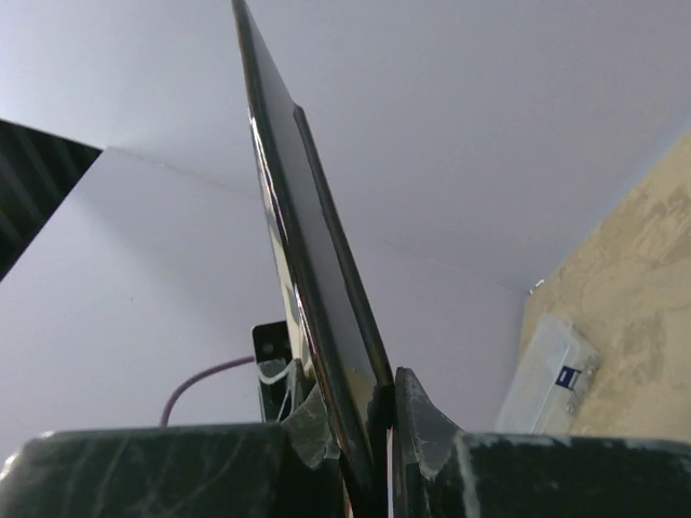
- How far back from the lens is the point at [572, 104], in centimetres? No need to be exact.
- Roughly 57 cm
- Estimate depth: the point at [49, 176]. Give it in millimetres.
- Roughly 2976 mm
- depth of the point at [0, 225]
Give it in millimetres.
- Roughly 2789 mm
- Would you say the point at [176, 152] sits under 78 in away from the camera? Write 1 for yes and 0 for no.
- 1
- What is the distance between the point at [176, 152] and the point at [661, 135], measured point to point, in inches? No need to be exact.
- Roughly 31 in
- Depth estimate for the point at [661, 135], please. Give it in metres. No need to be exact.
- Roughly 0.56 m
